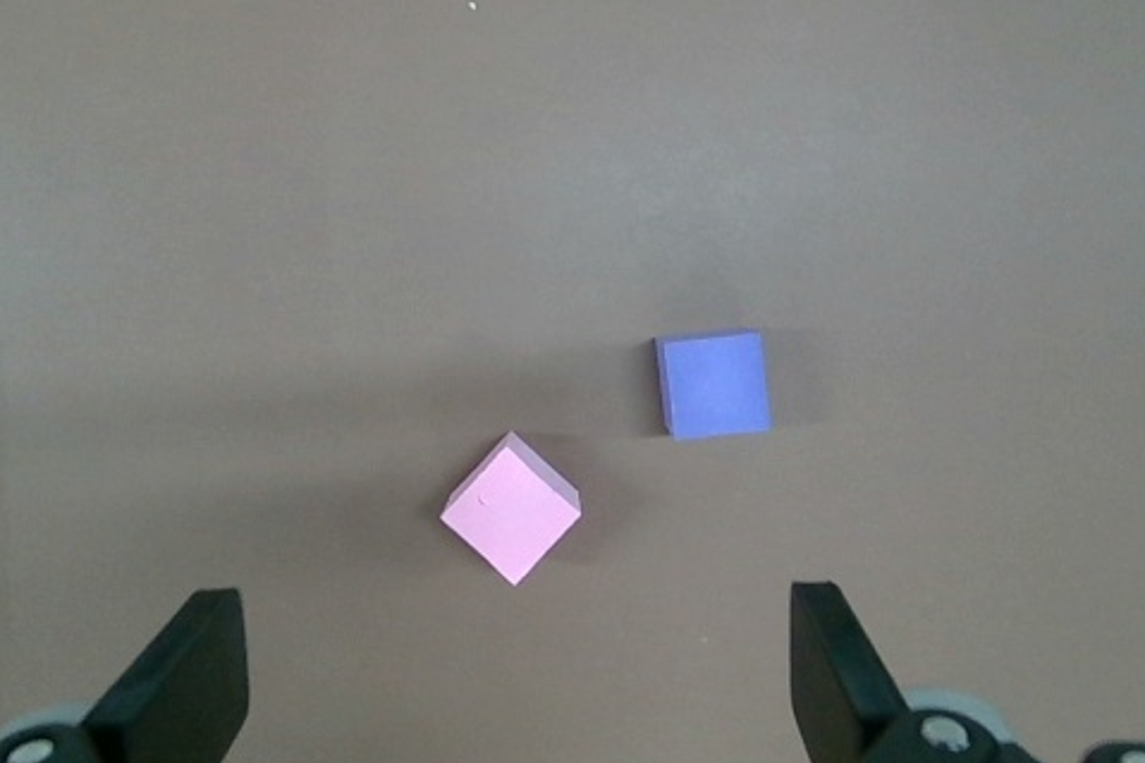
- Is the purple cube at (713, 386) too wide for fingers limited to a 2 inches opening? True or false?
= true
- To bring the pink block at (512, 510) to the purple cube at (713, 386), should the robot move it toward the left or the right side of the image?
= right
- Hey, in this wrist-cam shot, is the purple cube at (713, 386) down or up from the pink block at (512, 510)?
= up
